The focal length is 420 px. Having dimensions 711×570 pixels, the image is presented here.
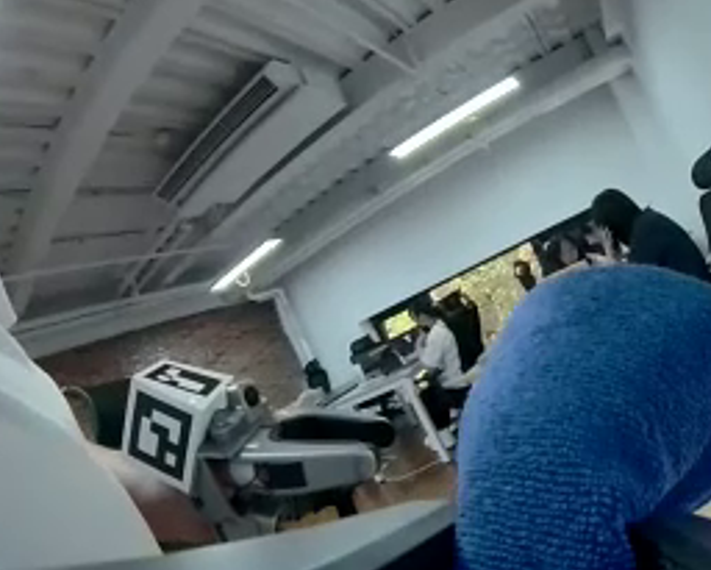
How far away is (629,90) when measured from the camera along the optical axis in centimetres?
317.0

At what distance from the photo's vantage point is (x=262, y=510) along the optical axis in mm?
306

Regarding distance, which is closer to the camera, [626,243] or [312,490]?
[312,490]

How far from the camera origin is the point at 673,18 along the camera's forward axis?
141.0 cm

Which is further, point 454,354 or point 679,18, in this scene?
point 454,354

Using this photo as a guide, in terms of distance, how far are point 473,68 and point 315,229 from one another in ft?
8.651

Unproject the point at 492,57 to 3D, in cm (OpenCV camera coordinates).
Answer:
(112.9, -215.7, 354.9)

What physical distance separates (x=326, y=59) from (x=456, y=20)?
0.978 m

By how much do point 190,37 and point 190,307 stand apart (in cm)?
383.9

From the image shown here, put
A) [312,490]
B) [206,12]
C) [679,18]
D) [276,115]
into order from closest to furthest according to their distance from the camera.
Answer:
[312,490]
[679,18]
[206,12]
[276,115]

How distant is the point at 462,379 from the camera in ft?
9.364

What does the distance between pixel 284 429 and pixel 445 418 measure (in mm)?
3053

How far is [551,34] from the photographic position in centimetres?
335.5

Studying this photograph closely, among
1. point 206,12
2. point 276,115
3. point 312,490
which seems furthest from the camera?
point 276,115

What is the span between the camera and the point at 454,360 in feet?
9.494

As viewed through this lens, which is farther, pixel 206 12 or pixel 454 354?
pixel 454 354

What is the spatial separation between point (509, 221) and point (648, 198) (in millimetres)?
1531

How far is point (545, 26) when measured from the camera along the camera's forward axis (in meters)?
3.194

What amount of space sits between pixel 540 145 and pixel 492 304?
1887mm

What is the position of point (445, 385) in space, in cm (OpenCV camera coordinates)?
(60.8, 71.4, 292.8)

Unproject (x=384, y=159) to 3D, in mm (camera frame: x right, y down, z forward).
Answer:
(270, -1363, 4648)

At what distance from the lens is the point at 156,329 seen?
5.514 meters

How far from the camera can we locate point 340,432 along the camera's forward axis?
0.337 meters
